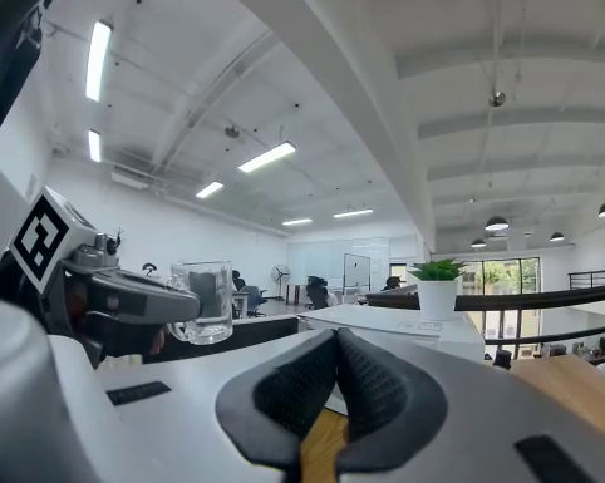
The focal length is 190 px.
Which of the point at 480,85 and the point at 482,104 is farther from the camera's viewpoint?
the point at 482,104

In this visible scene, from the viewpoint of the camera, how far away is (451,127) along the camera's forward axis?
2.560 metres

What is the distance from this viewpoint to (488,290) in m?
4.747

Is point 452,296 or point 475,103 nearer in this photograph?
point 452,296

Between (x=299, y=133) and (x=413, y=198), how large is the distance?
2.600m

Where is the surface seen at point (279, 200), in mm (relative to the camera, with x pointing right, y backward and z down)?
(-873, -6951, -1515)

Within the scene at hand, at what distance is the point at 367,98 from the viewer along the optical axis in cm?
97.9

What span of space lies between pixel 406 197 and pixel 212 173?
525.0 centimetres

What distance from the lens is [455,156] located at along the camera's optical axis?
328.9 centimetres

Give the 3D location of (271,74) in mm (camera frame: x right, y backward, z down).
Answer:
(-542, -2257, -2423)

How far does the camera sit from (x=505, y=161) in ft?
9.244

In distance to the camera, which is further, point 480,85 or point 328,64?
point 480,85

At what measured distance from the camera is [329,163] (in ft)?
14.795

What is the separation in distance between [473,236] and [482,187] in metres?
2.461

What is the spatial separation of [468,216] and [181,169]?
31.998 ft

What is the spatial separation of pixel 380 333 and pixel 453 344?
6.02 inches

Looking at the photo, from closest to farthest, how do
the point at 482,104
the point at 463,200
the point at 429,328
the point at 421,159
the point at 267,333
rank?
the point at 429,328 < the point at 267,333 < the point at 482,104 < the point at 421,159 < the point at 463,200

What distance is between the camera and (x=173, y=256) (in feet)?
17.301

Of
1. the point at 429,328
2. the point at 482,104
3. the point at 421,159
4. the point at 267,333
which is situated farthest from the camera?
the point at 421,159

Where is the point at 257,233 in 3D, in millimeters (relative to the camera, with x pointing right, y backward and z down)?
(-1693, -7236, -278)

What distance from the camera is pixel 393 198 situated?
580.7 cm

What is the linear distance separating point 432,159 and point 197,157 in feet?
19.254

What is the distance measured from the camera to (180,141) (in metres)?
3.605
